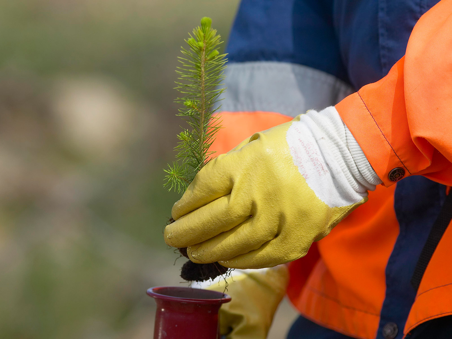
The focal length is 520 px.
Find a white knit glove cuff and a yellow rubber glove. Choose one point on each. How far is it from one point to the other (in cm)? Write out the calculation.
White knit glove cuff: at (331, 158), depth ≈ 45.1 cm
Yellow rubber glove: at (265, 199), depth ≈ 44.2 cm
Difference across the image ≈ 6.9 cm
Depth difference = 45.1 - 44.2 = 0.9 cm
Total distance = √(difference across the image² + depth difference²) = √(6.9² + 0.9²) = 7.0 cm
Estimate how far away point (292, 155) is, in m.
0.444
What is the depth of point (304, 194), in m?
0.440
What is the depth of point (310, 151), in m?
0.448
